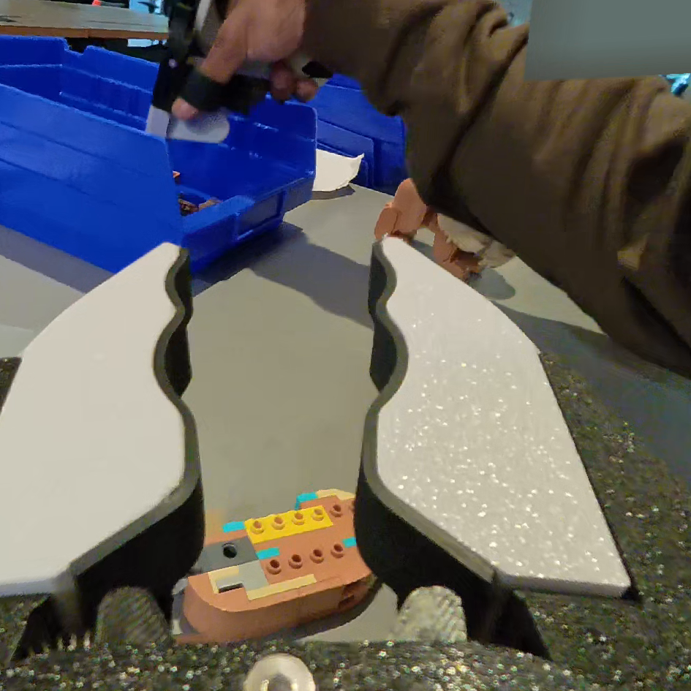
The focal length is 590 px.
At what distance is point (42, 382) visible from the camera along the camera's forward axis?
0.275 ft

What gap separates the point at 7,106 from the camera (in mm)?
329

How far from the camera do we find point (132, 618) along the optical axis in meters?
0.059

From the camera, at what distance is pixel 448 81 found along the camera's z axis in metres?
0.332

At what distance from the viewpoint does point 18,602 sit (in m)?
0.060

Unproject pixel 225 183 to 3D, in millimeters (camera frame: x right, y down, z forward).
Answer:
(-114, -151, 522)

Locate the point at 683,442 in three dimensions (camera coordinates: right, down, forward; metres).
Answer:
(0.191, 0.053, 0.371)

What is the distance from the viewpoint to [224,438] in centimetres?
27.1

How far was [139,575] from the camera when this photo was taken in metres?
0.071

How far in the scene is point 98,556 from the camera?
0.064 m

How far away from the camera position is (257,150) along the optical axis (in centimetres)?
50.3

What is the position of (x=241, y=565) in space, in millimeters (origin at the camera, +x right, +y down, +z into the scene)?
(-36, 71, 198)
